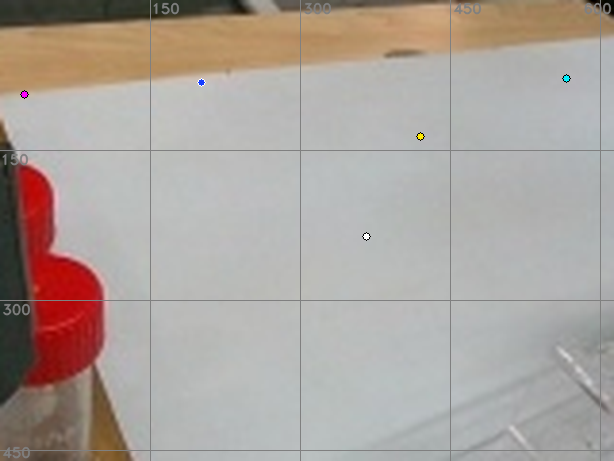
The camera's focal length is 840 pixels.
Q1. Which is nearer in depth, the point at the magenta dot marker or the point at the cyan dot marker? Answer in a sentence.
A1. The nearer one is the point at the magenta dot marker.

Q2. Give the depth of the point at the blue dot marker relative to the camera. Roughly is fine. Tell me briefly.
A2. 444 mm or so.

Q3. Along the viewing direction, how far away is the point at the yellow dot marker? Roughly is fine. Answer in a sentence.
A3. I'd say 446 mm.

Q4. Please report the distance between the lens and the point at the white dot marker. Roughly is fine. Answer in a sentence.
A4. I'd say 374 mm.

